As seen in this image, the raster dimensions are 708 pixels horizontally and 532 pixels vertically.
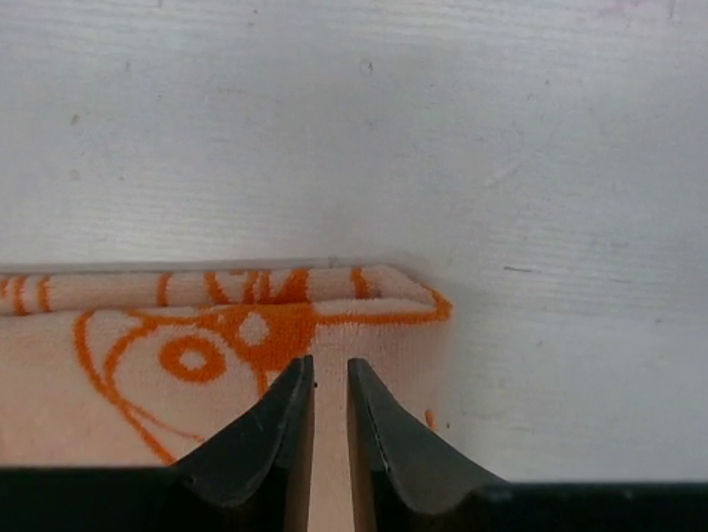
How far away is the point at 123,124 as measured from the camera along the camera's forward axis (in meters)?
0.200

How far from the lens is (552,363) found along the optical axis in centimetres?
21.2

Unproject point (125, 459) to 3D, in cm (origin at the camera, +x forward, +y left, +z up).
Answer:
(22.7, 9.2, -7.8)

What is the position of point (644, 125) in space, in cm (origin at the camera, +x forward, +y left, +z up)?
(18.5, -9.0, 4.3)

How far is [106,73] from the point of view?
0.640 feet

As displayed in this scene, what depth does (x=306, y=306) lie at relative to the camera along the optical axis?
198 mm

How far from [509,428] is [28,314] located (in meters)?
0.187

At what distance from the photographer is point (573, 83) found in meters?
0.184

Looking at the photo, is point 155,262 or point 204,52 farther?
point 155,262

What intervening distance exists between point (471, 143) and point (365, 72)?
0.040 metres

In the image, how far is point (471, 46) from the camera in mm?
183

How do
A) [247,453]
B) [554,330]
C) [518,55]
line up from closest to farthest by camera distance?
[247,453] → [518,55] → [554,330]

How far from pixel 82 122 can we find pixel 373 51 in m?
0.102

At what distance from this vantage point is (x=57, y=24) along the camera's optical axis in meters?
0.192

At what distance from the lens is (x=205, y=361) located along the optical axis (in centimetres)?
20.4

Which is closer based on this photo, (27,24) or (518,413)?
(27,24)

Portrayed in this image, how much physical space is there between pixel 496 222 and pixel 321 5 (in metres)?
0.088

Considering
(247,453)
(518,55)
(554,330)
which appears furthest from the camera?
(554,330)

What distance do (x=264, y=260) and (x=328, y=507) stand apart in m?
0.100

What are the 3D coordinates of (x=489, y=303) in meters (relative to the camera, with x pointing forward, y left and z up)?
(0.207, -0.047, -0.014)

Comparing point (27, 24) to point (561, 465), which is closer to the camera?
point (27, 24)

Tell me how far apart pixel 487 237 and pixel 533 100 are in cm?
4.5

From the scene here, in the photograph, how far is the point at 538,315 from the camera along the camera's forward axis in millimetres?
207
